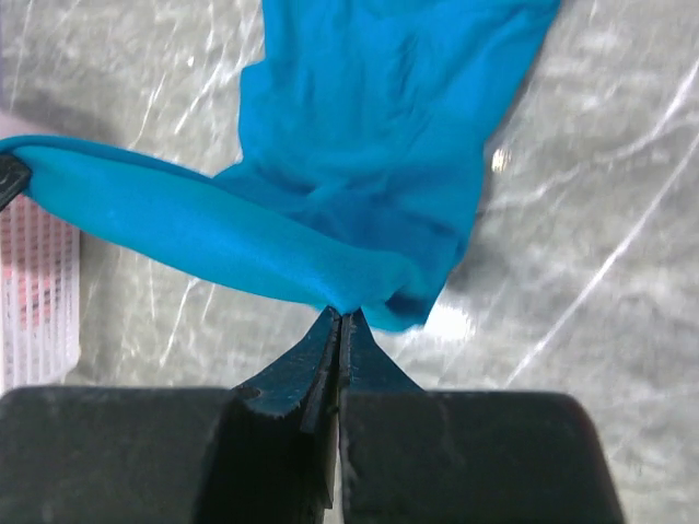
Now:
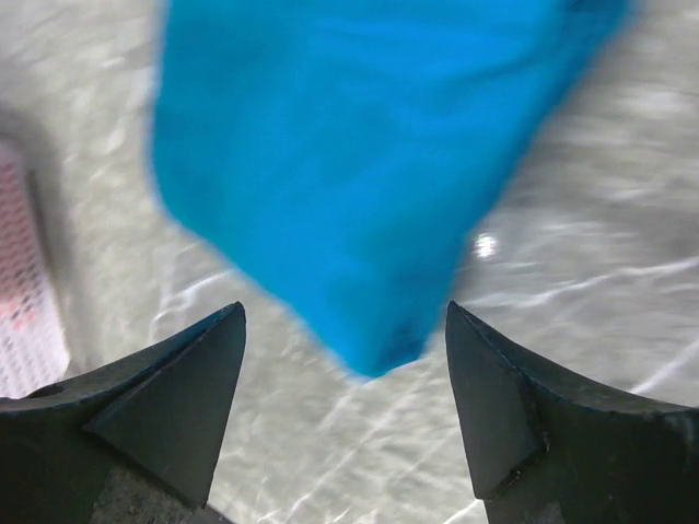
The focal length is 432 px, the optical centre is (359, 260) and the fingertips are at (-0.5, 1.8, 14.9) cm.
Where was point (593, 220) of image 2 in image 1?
[569, 123]
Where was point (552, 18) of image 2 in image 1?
out of view
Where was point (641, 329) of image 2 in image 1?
[612, 203]
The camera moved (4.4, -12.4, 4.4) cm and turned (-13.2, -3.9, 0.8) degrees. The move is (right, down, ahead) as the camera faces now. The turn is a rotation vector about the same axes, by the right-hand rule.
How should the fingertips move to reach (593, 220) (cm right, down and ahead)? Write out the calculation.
In image 1: (569, 123)
Lens distortion: small
Corrected for the turn = (569, 123) rotated by (13.2, 3.9, -0.8) degrees = (630, -10)
Disparity in y = -10 - 220 = -230 px
Pixels from centre = -10 - 260 = -270 px
Depth = (focal length * move down - pixels from centre * move ahead) / disparity = (432 * (-12.4) - (-270) * 4.4) / (-230) = (-5356.8 - (-1188)) / (-230) = -4168.8 / (-230) = 18.1 cm
Right of the camera = (x - centre x) * depth / focal length = (593 - 359) * 18.1 / 432 = 9.8 cm
Down from the camera = (y - centre y) * depth / focal length = (220 - 260) * 18.1 / 432 = -1.7 cm
Offset = (right, down, depth) - fingertips = (9.8, -1.7, 18.1) - (-0.5, 1.8, 14.9) = (10.3, -3.5, 3.2) cm
Between the fingers? no
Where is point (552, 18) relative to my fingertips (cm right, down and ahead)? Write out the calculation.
In image 1: out of view, so can't triangulate
Depth: about 14.4 cm
Right of the camera: about 6.6 cm
Down from the camera: about -8.2 cm
Offset = (right, down, depth) - fingertips = (6.6, -8.2, 14.4) - (-0.5, 1.8, 14.9) = (7.1, -10.0, -0.5) cm
Between the fingers? no
